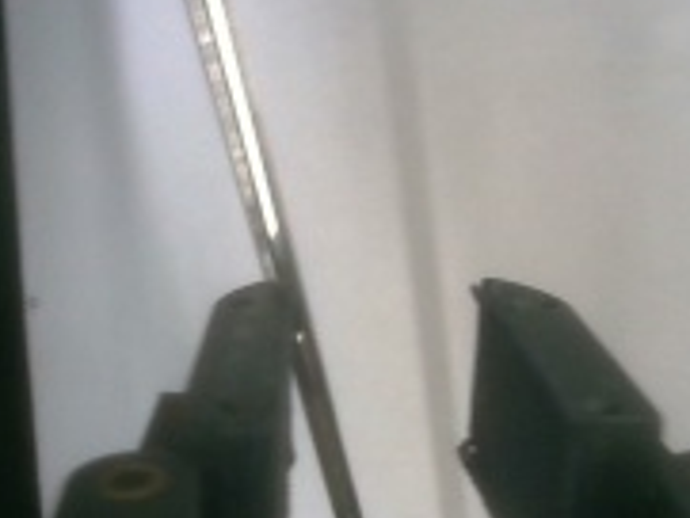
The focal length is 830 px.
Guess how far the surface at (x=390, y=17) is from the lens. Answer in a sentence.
The surface at (x=390, y=17) lies at roughly 22.5 centimetres from the camera.

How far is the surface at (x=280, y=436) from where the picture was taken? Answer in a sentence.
Relative to the camera, the surface at (x=280, y=436) sits at a depth of 8.0 centimetres.

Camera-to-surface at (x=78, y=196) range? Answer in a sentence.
The surface at (x=78, y=196) has a depth from the camera of 20.9 centimetres.

